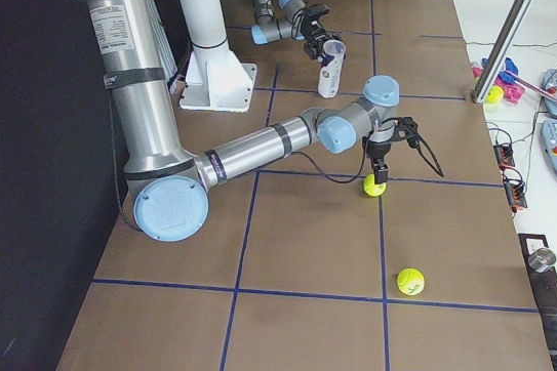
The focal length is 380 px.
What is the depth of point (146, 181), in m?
0.61
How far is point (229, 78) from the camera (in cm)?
141.0
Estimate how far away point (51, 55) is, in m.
0.91
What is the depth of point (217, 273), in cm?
105.3
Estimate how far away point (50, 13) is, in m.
0.89
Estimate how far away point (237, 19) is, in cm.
176.0
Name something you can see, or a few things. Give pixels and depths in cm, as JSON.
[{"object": "blue cloth", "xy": [511, 68], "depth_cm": 169.8}, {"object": "small metal cup", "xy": [540, 259], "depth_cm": 107.9}, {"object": "aluminium frame post", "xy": [496, 59], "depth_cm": 128.2}, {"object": "pink cloth", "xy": [514, 92], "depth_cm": 160.2}]
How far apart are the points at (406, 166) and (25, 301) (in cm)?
112.6
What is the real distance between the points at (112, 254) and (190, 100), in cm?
62.5
